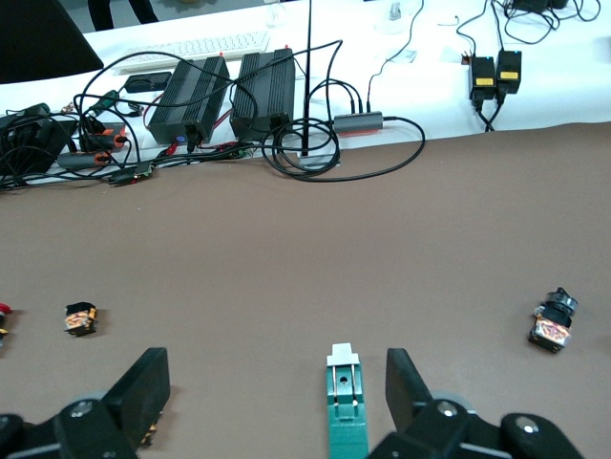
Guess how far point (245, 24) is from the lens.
1072 millimeters
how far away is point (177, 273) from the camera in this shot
600 millimeters
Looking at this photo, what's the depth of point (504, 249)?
536 millimeters
